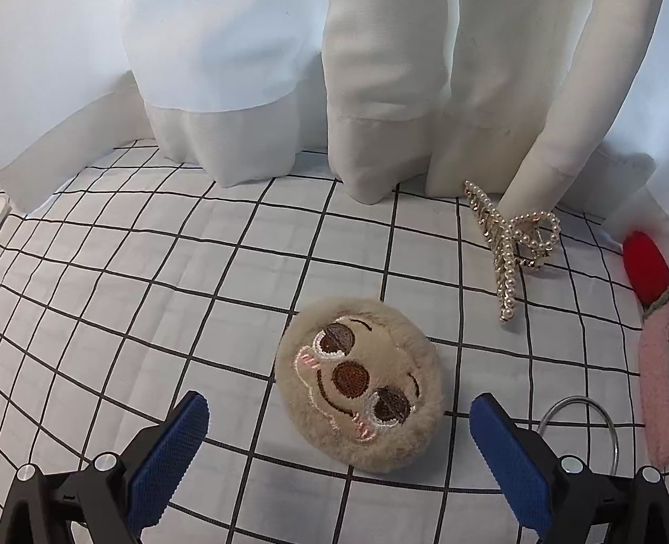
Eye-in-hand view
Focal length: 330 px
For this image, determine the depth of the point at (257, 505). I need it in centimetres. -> 11.5 cm.
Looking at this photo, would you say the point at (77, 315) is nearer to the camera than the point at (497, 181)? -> Yep.
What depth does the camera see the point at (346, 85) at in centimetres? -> 16.1 cm.
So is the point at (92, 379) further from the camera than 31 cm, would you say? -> Nope.
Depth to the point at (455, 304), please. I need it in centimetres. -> 17.8 cm.
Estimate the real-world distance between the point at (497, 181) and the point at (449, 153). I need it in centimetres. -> 4.6 cm.
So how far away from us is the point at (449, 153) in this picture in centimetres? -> 20.0 cm.
